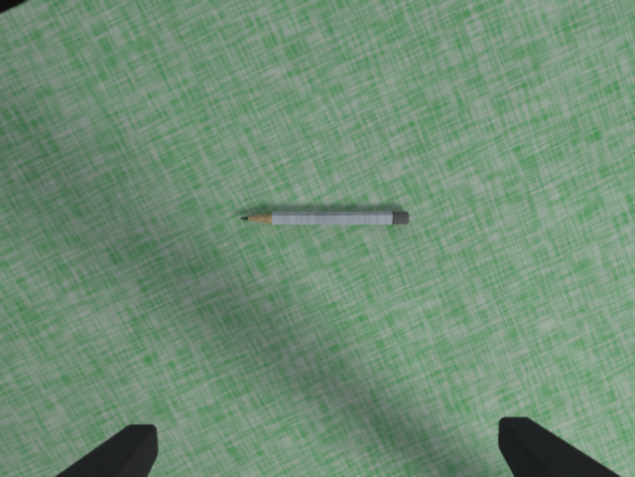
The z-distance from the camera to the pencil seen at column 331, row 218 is 354 millimeters.
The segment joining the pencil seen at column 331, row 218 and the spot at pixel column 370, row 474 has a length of 227 millimeters.
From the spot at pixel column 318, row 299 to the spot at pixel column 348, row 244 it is 51 millimeters.
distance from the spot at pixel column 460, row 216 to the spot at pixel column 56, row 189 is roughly 314 millimeters
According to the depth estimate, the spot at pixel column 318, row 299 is 374 millimeters from the camera.
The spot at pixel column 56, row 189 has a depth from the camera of 352 millimeters.
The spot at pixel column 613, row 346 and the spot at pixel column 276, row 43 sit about 368 millimeters from each other.
